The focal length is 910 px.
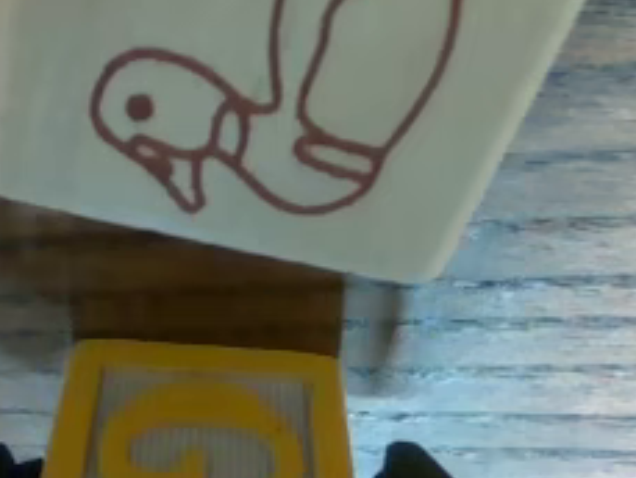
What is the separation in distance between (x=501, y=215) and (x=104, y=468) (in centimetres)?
4.5

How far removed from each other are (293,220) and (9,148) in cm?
1.7

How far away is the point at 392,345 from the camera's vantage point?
0.102 meters

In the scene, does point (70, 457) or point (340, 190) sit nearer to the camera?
point (340, 190)

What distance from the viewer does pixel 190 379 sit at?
9.5 centimetres

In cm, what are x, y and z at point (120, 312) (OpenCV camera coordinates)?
(-2.2, 0.8, 9.7)

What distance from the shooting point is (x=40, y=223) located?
0.090 m

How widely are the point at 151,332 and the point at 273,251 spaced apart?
0.158ft

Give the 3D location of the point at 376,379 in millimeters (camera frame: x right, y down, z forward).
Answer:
(6, 16, 105)

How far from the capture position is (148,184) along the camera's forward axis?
0.167 ft

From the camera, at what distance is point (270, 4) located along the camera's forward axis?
44mm

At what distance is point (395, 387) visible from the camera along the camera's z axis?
106 mm

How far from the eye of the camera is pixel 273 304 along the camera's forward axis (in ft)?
0.320

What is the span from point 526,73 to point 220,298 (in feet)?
0.180

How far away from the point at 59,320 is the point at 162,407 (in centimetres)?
1.6

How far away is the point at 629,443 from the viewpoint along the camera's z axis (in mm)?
113

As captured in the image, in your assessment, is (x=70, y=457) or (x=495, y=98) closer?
(x=495, y=98)

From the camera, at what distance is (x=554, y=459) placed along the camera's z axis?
0.114 meters

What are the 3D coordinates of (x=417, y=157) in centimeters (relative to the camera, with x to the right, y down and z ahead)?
(0.5, -0.5, 5.1)

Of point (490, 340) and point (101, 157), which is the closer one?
point (101, 157)
